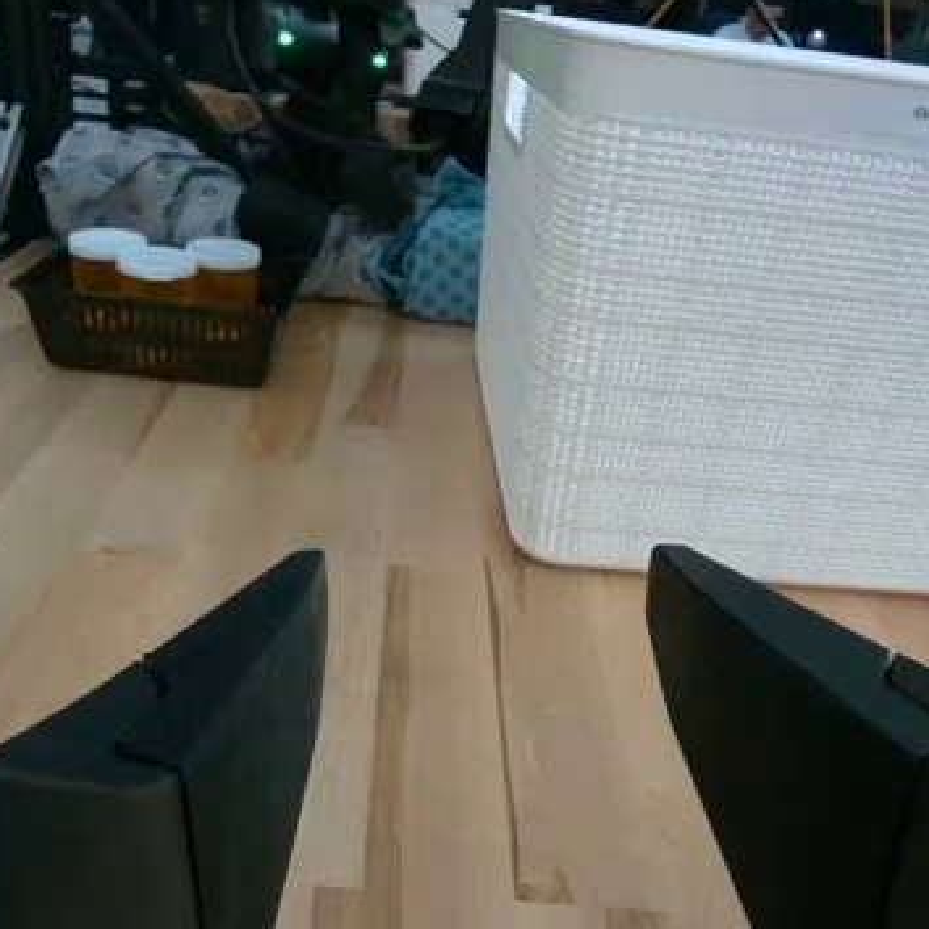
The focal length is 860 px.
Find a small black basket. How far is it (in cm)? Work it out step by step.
Position in the image: (106, 334)
Endpoints: (31, 313), (280, 325)
Apparent span = √((280 - 31)² + (325 - 313)²) = 249 px
True span ≈ 14.0 cm
Depth = focal length × true span / apparent span = 860 × 14.0 / 249 = 48.4 cm
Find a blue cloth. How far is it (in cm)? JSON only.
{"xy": [426, 263], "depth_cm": 63.2}
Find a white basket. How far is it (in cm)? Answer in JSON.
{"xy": [877, 316], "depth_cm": 32.0}
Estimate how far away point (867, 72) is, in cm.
27.2
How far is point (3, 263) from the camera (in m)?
0.660
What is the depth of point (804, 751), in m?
0.072
